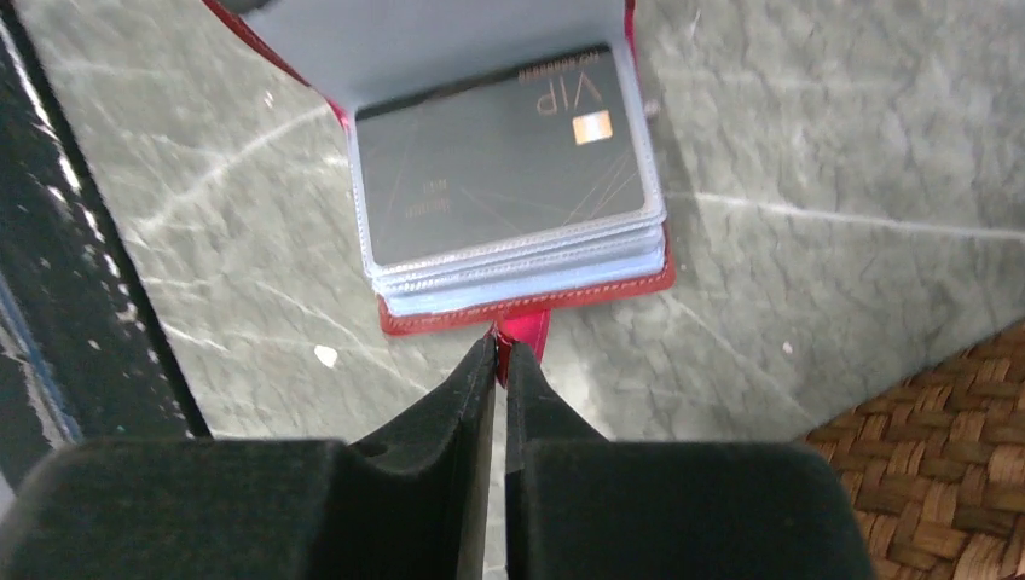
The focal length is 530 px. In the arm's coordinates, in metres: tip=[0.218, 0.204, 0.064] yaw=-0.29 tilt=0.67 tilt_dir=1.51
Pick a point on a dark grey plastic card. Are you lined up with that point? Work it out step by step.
Dark grey plastic card: pixel (499, 157)
Spot straight below the gripper: (523, 319)
Error right in the picture ≈ -0.006 m
Error up in the picture ≈ 0.055 m
Picture right, in the arm's axes = (cos(yaw), sin(yaw)) = (cos(-0.29), sin(-0.29)) = (0.958, -0.286)
Picture up, in the arm's axes = (-sin(yaw), cos(yaw)) = (0.286, 0.958)
Move = error right × picture right + error up × picture up = -0.006 × (0.958, -0.286) + 0.055 × (0.286, 0.958) = (0.010, 0.054) m
Goal = tip + move = (0.218, 0.204) + (0.010, 0.054) = (0.228, 0.258) m
Length of the move = √(0.010² + 0.054²) = 0.055 m
Lined up (within 0.02 m)? 0.055 ≥ 0.02, so no
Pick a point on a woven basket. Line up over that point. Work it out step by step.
Woven basket: pixel (924, 452)
Spot straight below the gripper: (523, 319)
Error right in the picture ≈ 0.124 m
Error up in the picture ≈ -0.030 m
Picture right, in the arm's axes = (cos(yaw), sin(yaw)) = (cos(-0.29), sin(-0.29)) = (0.958, -0.286)
Picture up, in the arm's axes = (-sin(yaw), cos(yaw)) = (0.286, 0.958)
Move = error right × picture right + error up × picture up = 0.124 × (0.958, -0.286) + (-0.030) × (0.286, 0.958) = (0.110, -0.064) m
Goal = tip + move = (0.218, 0.204) + (0.110, -0.064) = (0.328, 0.140) m
Length of the move = √(0.110² + (-0.064)²) = 0.127 m
Lined up already (within 0.02 m)? 0.127 ≥ 0.02, so no
